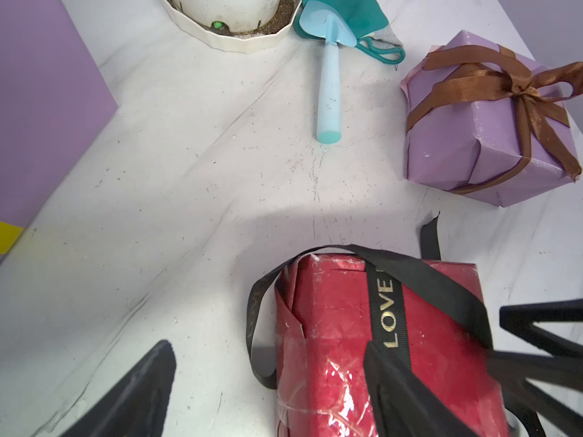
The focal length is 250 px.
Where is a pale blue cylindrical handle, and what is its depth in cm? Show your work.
Pixel: (328, 132)
Opposite edges: (329, 42), (329, 144)
Apparent size = 144 - 42 = 102 px
Actual size: about 11.1 cm
Depth = focal length * actual size / apparent size = 250 * 11.1 / 102 = 27.2 cm
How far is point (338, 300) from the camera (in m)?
0.150
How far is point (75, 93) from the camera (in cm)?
17.4
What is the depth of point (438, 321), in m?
0.161
